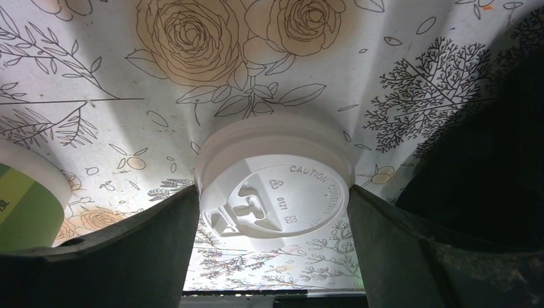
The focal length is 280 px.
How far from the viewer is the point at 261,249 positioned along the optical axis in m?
0.164

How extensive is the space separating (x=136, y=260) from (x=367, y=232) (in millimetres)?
86

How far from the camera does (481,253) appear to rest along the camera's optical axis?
0.054 meters

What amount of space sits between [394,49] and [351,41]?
0.059ft

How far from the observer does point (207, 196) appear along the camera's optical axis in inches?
5.21

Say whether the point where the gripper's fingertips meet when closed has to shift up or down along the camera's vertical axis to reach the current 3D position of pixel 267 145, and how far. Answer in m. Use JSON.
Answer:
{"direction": "up", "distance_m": 0.023}

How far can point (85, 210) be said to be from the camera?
0.170m

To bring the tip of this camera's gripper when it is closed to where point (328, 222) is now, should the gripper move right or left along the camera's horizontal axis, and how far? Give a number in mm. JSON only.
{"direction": "right", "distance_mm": 30}

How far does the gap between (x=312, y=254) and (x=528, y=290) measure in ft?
0.593

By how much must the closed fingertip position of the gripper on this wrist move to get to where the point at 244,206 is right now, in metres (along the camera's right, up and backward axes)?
(-0.014, -0.006, 0.011)

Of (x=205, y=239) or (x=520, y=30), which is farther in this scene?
(x=205, y=239)

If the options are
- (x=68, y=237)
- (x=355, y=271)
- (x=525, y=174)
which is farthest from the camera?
(x=355, y=271)

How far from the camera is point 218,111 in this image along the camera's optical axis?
12.5 centimetres

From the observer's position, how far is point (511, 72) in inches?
4.34

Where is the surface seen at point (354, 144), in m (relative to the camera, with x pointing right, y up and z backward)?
(0.040, 0.007, -0.140)

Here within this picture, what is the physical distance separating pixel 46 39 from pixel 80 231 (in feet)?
0.444

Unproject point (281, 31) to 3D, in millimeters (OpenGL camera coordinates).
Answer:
(3, 46, -101)

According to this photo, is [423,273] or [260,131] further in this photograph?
[260,131]

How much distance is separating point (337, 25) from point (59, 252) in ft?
0.351

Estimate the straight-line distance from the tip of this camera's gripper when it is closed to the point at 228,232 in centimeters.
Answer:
3.3

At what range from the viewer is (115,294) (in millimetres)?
71

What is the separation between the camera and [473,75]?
11.6 centimetres

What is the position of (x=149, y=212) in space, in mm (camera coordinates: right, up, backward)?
(-47, -21, -103)

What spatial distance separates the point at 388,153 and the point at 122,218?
0.166 m

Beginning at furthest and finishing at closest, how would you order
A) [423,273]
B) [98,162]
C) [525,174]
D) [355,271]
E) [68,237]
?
[355,271]
[68,237]
[98,162]
[525,174]
[423,273]

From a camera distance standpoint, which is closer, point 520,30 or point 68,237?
point 520,30

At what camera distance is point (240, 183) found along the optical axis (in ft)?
0.420
